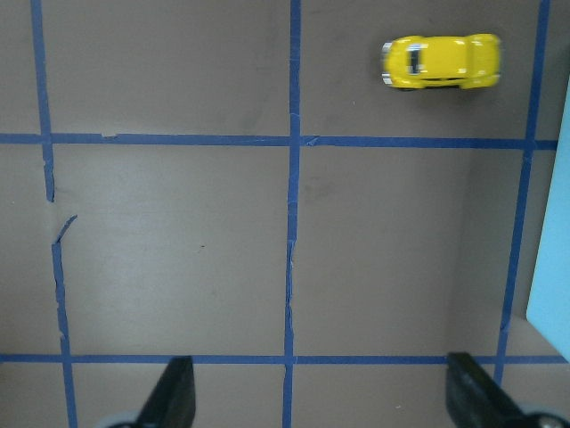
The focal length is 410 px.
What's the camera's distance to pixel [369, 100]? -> 40.6 cm.
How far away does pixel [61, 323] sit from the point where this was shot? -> 44.7 cm.
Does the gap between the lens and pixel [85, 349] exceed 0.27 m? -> Yes.
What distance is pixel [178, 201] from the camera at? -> 42.3 cm.
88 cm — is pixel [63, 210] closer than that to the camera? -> Yes.
